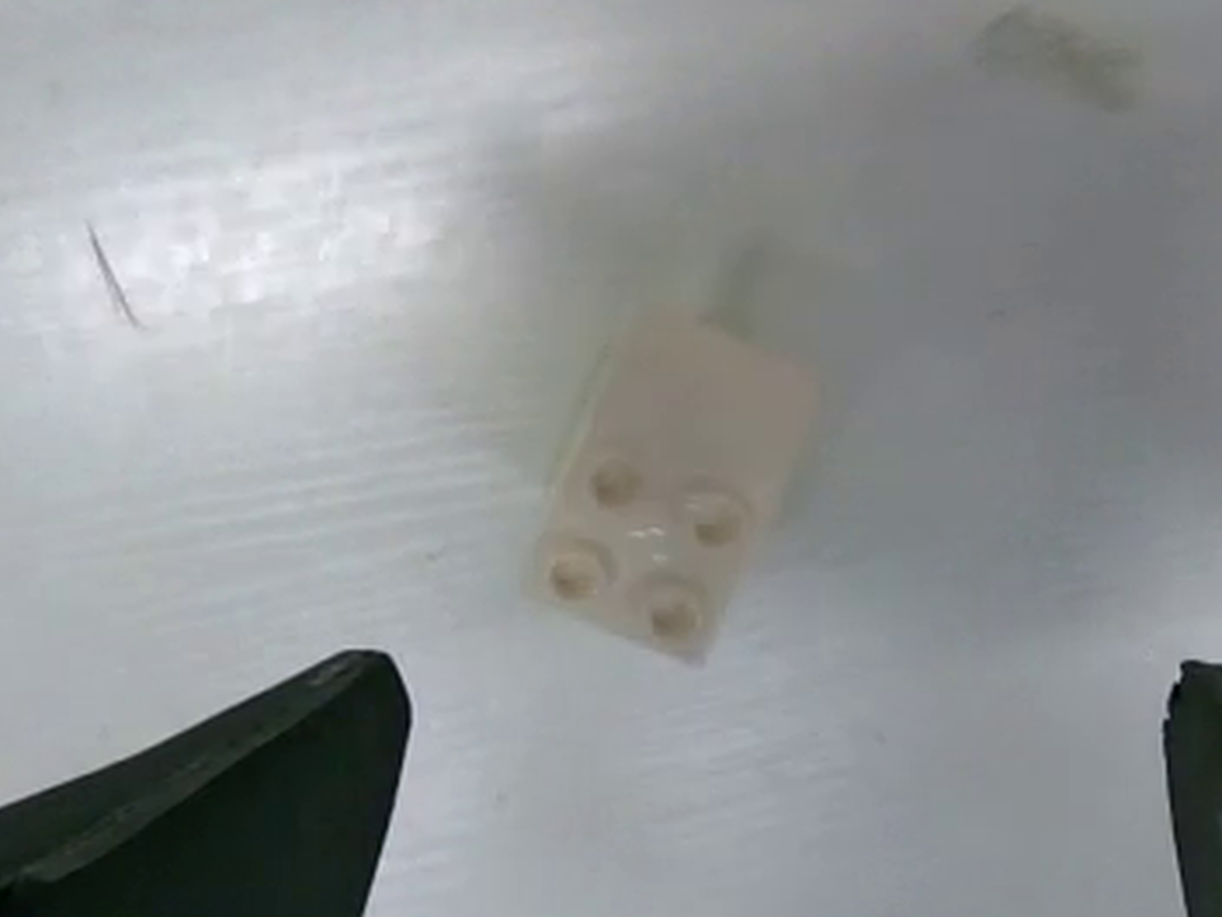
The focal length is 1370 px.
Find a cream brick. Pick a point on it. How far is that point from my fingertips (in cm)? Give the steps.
Where the fingertips would meet: at (763, 690), depth: about 14.9 cm
Cream brick: at (675, 498), depth: about 20.5 cm
Ahead = object depth - fingertip depth = 20.5 - 14.9 = 5.6 cm
Right of the fingertips: about -1.6 cm
Down from the fingertips: about -2.2 cm
Distance = sqrt(ahead^2 + right^2 + down^2) = sqrt(5.6^2 + (-1.6)^2 + (-2.2)^2) = 6.2 cm
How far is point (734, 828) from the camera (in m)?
0.289
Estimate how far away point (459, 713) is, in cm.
27.5
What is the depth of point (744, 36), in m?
0.240
